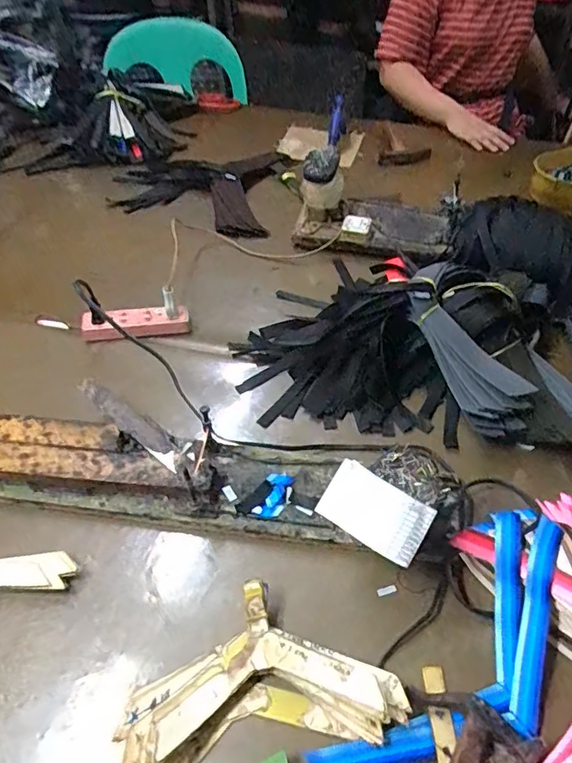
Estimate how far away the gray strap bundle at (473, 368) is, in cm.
65.2
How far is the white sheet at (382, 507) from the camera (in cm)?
49.6
